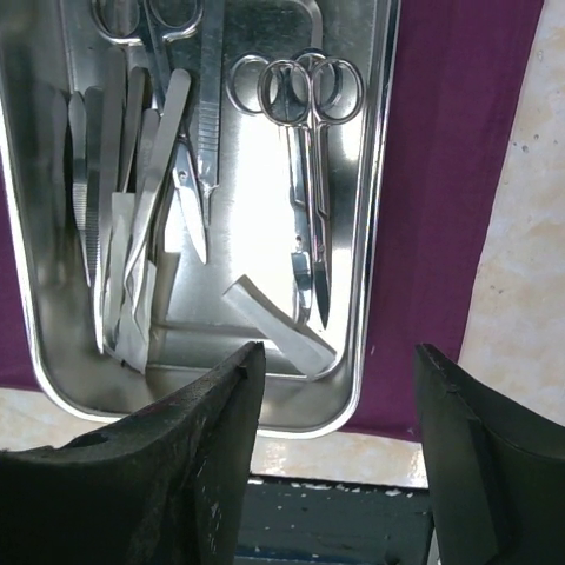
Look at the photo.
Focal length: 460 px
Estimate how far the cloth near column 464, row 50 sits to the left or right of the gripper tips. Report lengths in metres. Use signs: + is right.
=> 0.057
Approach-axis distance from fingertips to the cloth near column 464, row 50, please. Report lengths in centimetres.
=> 14.1
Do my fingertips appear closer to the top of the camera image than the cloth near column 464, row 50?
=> no
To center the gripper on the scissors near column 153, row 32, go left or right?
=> left
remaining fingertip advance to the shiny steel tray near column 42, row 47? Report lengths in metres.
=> 0.133
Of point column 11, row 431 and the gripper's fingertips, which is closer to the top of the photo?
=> the gripper's fingertips
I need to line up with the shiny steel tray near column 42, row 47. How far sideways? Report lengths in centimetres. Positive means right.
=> -13.4
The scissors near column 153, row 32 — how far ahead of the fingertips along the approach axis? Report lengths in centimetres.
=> 14.5
